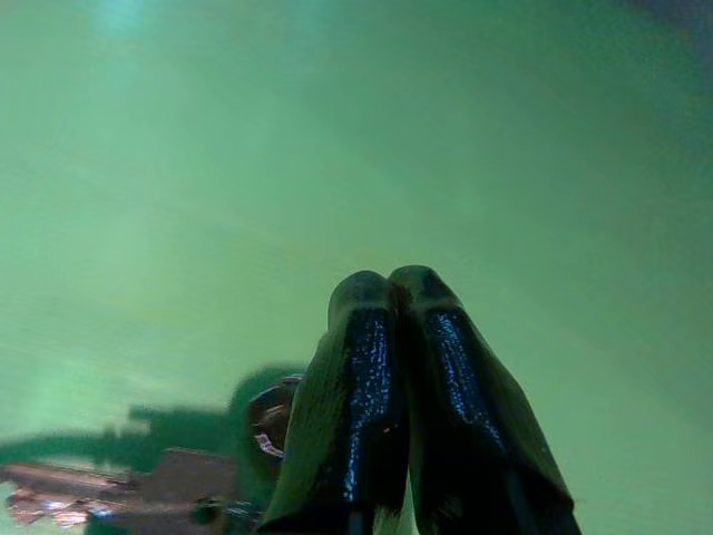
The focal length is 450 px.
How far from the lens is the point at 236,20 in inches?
8.29

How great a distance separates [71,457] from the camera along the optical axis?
0.10 metres

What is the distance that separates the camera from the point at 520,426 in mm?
63

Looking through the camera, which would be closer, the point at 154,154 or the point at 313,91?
the point at 154,154

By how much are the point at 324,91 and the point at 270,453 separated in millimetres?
157

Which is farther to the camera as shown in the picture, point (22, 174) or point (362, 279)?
point (22, 174)

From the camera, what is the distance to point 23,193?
130mm

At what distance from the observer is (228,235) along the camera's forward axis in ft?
0.48

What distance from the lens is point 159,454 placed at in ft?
0.35

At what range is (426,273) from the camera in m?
0.09

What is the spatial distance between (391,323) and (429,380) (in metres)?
0.01

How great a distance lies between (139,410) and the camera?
111 millimetres

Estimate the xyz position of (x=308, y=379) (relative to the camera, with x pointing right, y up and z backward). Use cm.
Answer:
(-0.7, -1.8, -6.9)

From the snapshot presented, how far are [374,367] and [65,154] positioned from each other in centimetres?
13.2

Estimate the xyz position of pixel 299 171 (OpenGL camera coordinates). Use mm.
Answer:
(-22, 35, -174)

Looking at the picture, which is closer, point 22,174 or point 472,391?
point 472,391

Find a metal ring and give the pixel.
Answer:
(267,417)
